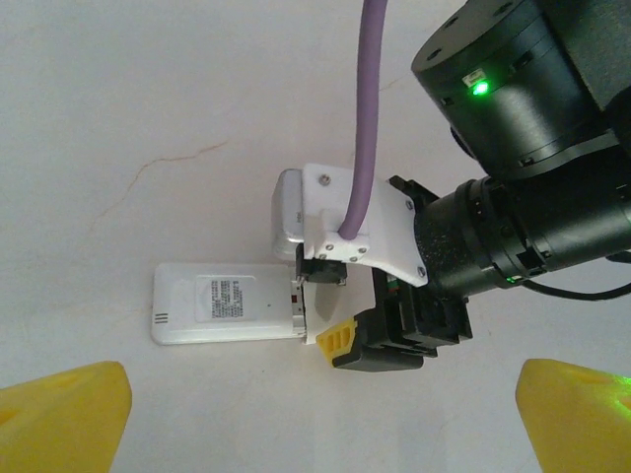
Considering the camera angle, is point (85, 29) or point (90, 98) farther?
point (85, 29)

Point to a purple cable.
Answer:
(367,108)

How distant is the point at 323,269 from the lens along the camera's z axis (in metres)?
0.18

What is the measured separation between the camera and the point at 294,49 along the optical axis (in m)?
0.40

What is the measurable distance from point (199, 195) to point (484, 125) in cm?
22.1

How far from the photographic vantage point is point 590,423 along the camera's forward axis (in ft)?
0.23

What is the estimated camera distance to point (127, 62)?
0.32 metres

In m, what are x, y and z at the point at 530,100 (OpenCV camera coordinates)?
(0.075, -0.047, 0.134)

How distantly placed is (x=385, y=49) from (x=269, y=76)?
168 millimetres

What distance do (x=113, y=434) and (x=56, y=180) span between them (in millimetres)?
239

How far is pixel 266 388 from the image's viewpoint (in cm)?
26.8

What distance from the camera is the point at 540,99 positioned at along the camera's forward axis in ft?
0.44

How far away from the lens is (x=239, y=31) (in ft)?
1.26

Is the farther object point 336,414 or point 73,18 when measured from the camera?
point 73,18

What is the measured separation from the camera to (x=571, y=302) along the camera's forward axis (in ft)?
1.37

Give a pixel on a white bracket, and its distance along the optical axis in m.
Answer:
(388, 229), 0.194 m

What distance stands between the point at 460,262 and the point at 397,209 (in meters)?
0.04

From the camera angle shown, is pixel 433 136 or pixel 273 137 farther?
pixel 433 136

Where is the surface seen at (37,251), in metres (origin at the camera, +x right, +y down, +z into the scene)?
(-0.179, 0.010, 0.247)
